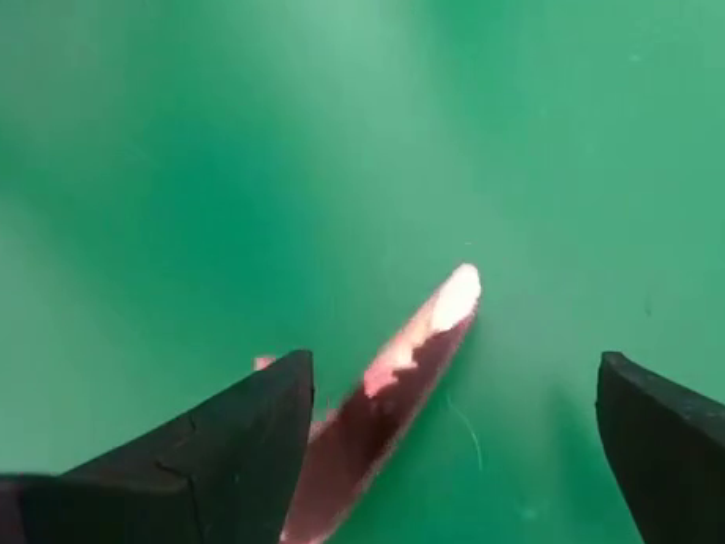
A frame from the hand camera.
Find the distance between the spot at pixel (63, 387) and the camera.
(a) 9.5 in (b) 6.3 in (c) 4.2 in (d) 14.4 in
b
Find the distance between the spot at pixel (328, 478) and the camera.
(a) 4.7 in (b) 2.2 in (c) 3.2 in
a
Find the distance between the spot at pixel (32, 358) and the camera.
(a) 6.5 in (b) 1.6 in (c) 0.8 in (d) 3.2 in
a
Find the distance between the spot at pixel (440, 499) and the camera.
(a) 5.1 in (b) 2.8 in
a
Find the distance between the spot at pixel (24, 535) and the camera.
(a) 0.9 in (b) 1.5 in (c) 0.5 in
b
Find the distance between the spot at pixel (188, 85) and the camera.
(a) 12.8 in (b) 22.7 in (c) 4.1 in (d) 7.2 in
d
